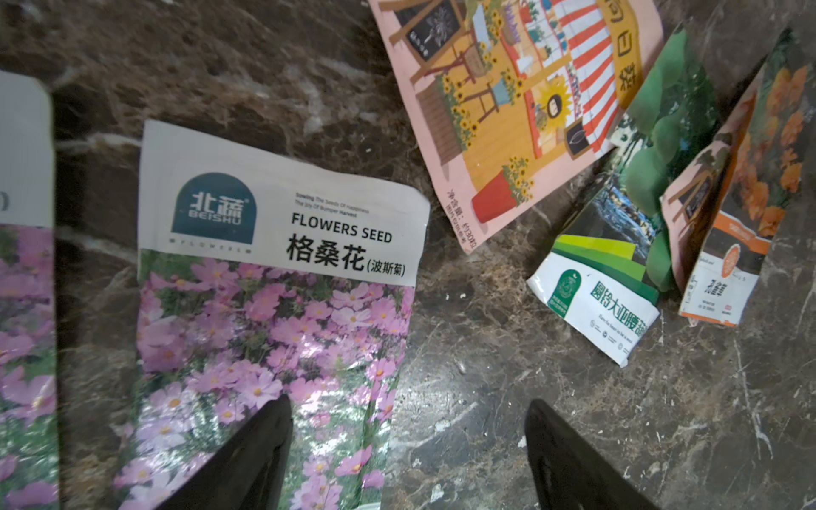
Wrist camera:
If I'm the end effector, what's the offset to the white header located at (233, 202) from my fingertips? Left 6.4 centimeters / up 5.6 centimeters / forward 4.1 centimeters.
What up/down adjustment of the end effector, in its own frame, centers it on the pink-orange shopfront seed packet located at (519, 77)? Up 9.8 centimeters.
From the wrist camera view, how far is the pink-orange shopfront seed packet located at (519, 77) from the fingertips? Approximately 15.2 centimeters.
